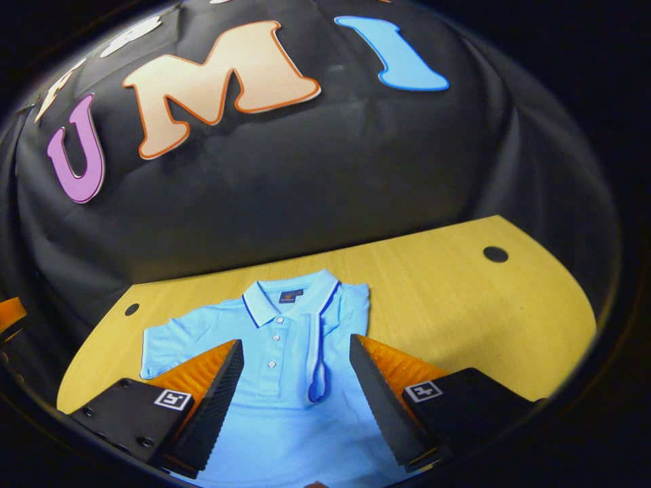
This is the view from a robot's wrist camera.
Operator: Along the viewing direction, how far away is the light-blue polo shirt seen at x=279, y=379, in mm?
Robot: approx. 206 mm
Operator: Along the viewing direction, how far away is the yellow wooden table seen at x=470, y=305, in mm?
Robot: approx. 253 mm
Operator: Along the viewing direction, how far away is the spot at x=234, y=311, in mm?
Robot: approx. 317 mm
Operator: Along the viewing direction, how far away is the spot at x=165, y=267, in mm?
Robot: approx. 428 mm
